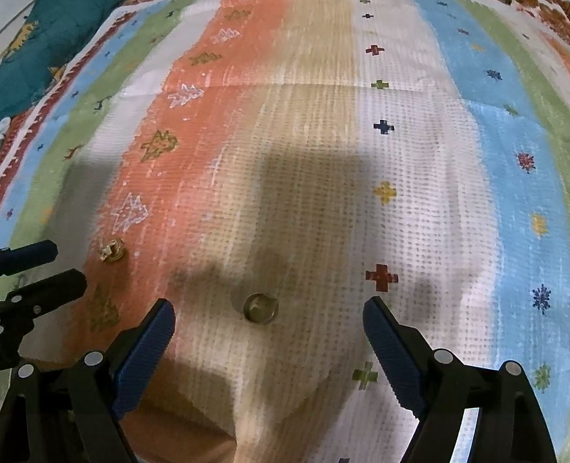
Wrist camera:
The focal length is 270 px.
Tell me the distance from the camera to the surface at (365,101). Maybe 205 mm.
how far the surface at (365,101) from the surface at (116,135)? Around 250 mm, point to point.
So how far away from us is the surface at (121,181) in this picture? I'd estimate 212 mm.
